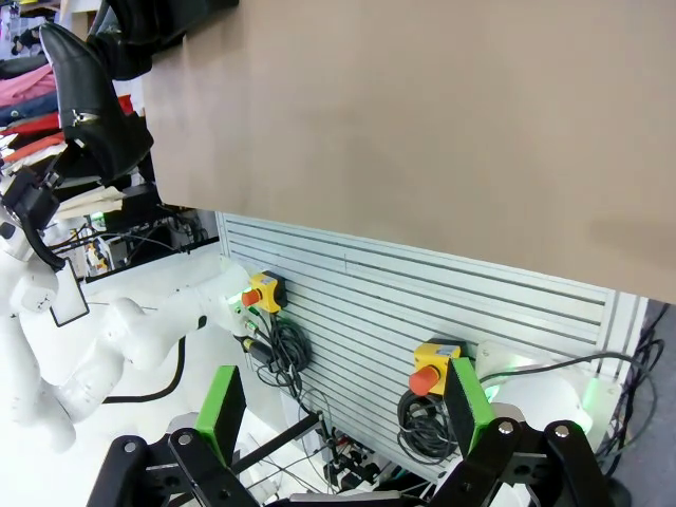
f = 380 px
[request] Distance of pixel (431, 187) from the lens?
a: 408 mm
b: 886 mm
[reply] a
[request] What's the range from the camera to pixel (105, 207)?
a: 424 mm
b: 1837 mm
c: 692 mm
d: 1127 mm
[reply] b
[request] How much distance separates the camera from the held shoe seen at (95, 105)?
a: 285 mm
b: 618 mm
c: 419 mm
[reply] c
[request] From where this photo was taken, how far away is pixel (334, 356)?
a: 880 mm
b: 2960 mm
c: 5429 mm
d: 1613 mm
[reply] a
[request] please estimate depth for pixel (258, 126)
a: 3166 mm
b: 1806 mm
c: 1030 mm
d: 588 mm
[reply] d
